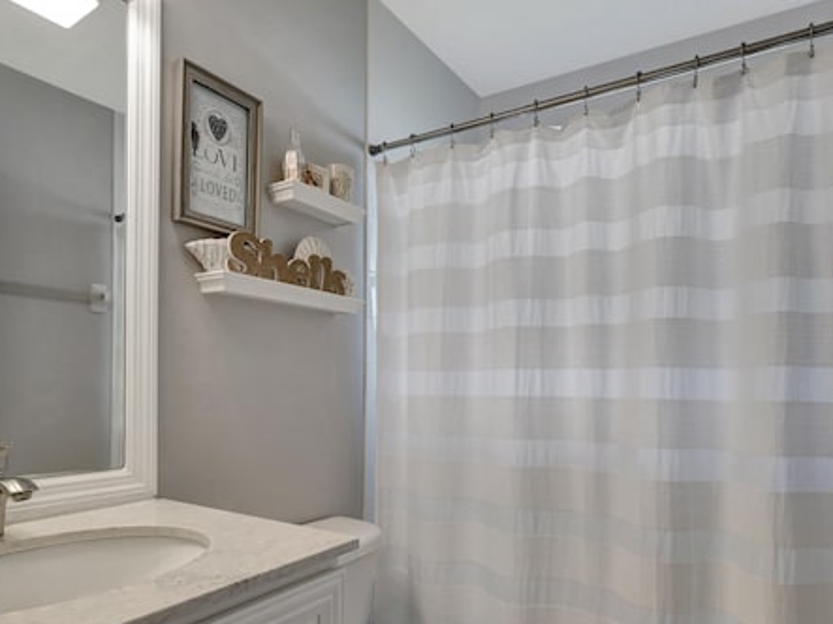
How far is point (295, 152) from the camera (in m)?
1.495
